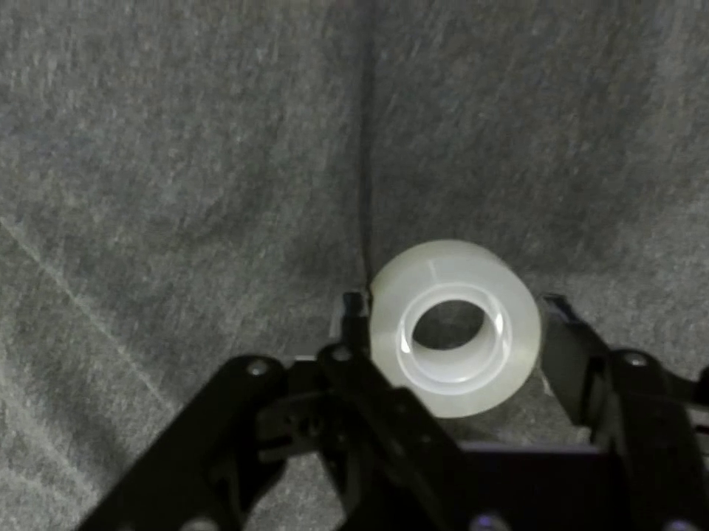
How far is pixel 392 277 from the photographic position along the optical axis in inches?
6.88

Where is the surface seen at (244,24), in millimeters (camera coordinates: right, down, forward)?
(-32, -70, 157)

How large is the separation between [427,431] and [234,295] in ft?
0.359

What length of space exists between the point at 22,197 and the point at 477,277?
14.7cm

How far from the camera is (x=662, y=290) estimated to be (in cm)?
17.9

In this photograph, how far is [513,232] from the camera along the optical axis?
0.572 ft

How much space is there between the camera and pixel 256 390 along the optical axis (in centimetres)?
10.8

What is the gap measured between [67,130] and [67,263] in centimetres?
4.4

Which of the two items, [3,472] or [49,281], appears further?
[3,472]

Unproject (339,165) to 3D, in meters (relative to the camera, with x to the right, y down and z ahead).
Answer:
(-0.005, -0.031, 0.169)

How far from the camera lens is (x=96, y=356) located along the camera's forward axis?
0.639 feet

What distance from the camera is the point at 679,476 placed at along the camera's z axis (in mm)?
79

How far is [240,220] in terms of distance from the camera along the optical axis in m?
0.176

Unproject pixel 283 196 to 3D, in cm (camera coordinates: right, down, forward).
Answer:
(-2.3, -2.2, 17.3)

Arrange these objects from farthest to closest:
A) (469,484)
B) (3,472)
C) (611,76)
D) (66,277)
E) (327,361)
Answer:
(3,472) > (66,277) > (611,76) > (327,361) > (469,484)

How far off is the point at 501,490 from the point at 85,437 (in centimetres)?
18.1

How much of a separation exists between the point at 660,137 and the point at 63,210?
0.188 m

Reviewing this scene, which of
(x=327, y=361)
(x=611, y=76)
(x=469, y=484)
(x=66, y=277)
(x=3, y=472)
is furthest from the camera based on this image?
(x=3, y=472)

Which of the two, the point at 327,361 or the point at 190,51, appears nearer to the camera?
the point at 327,361

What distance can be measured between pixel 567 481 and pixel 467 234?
0.322ft

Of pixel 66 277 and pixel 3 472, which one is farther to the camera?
pixel 3 472

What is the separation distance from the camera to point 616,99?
0.160 m

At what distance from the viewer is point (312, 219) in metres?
0.175
